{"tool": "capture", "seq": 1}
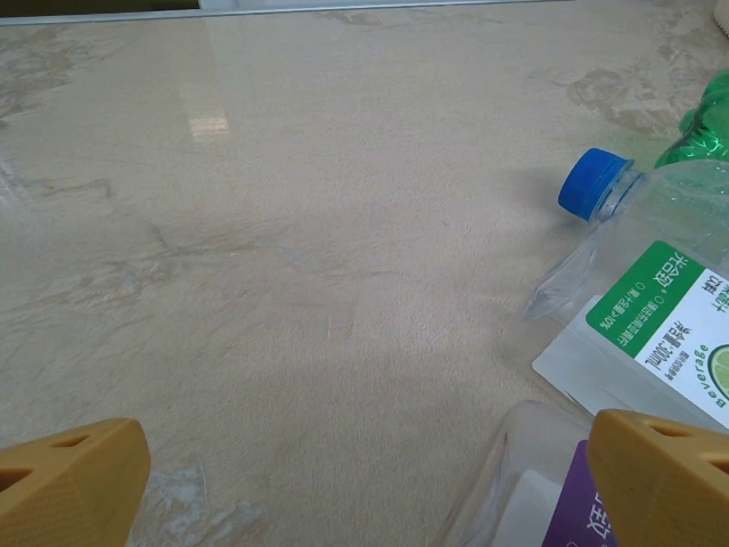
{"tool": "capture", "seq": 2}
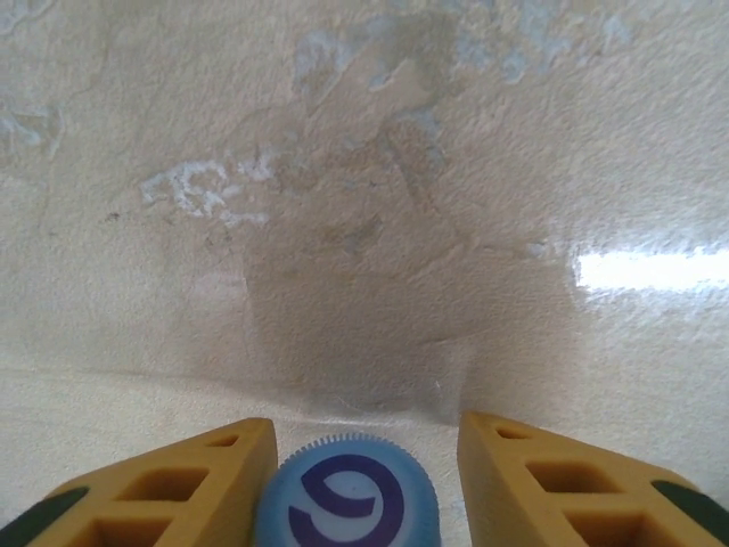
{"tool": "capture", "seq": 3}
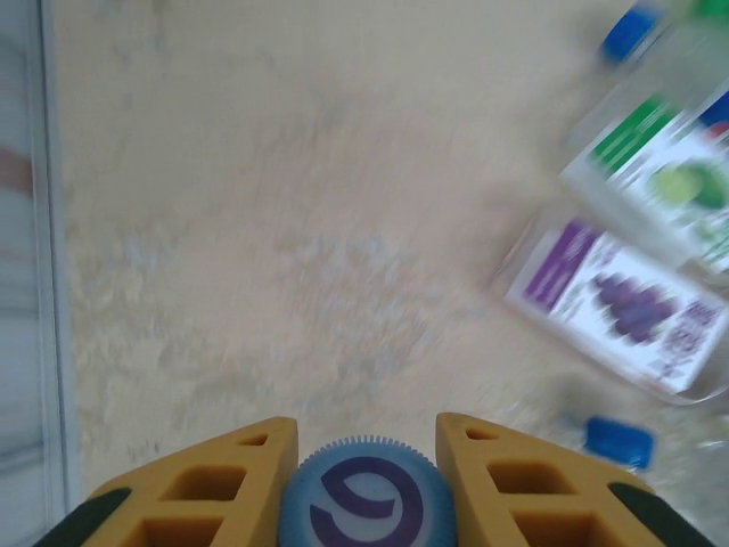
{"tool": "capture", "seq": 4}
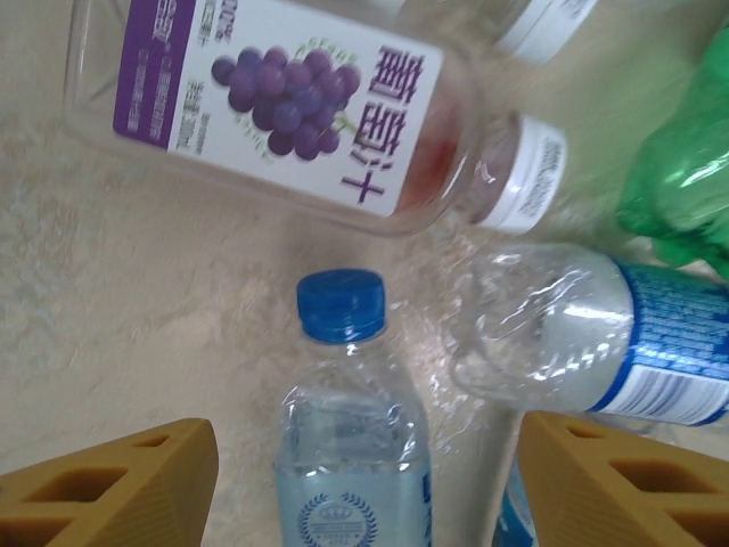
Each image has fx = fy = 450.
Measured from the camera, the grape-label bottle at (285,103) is 13.6cm away.
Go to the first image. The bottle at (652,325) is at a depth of 13.5cm.
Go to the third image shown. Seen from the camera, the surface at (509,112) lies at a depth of 29.8cm.
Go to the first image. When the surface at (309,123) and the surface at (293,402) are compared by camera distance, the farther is the surface at (309,123).
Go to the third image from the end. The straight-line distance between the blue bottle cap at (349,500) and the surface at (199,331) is 4.7cm.
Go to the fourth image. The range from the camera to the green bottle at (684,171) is 13.4cm.
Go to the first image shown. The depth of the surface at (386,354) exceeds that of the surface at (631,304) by 3.4cm.
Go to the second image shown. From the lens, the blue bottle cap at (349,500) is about 7.3cm away.
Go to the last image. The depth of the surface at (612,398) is 14.5cm.
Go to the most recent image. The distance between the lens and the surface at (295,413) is 16.3cm.
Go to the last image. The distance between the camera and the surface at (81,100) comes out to 17.6cm.
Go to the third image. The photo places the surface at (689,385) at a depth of 26.0cm.
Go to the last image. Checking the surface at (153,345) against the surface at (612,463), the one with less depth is the surface at (612,463).
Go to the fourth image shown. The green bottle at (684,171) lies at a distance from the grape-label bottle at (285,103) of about 12.3cm.
